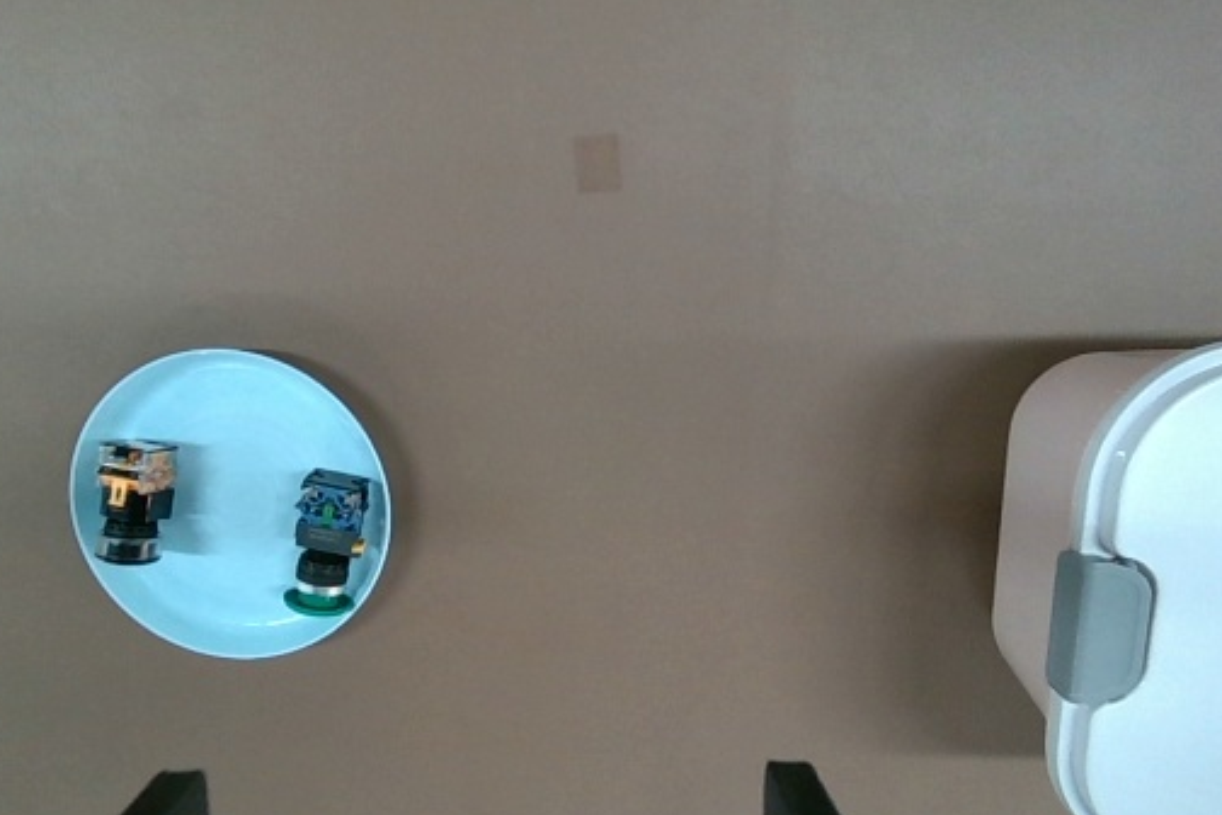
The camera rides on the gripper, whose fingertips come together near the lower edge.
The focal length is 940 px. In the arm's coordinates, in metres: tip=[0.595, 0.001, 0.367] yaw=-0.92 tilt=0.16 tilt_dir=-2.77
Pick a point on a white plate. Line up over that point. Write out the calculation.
White plate: pixel (250, 423)
Going straight down, the gripper lands at: (563, 384)
Error right in the image ≈ -0.177 m
Error up in the image ≈ -0.019 m
Image right, in the arm's axes = (cos(yaw), sin(yaw)) = (cos(-0.92), sin(-0.92)) = (0.606, -0.796)
Image up, in the arm's axes = (-sin(yaw), cos(yaw)) = (0.796, 0.606)
Move = error right · image right + error up · image up = -0.177 · (0.606, -0.796) + (-0.019) · (0.796, 0.606) = (-0.122, 0.129) m
Goal = tip + move = (0.595, 0.001) + (-0.122, 0.129) = (0.473, 0.130) m
Length of the move = √((-0.122)² + 0.129²) = 0.178 m
Lined up to begin with (within 0.02 m)? 0.178 ≥ 0.02, so no
